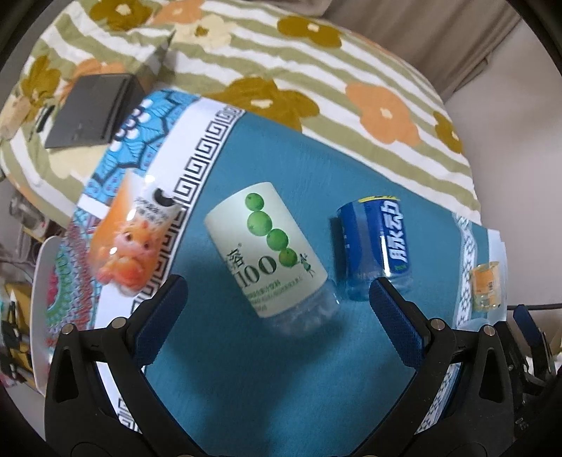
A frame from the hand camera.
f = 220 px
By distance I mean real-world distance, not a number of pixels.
Say how far point column 190, row 288 is from point column 361, row 200.
Answer:
16.6 cm
Find the depth of point column 178, row 326.
Answer:
16.0 cm
Am I right that point column 181, row 238 is closer to the camera than point column 320, row 214, or not? True or false?
Answer:
true
Is point column 399, row 166 more in the foreground than point column 336, row 271? True or false?
Answer:
false
What distance is there between point column 181, row 238 and point column 399, row 166?
Answer:
56.6 cm
Find the depth of point column 190, row 288.
Answer:
17.3 cm
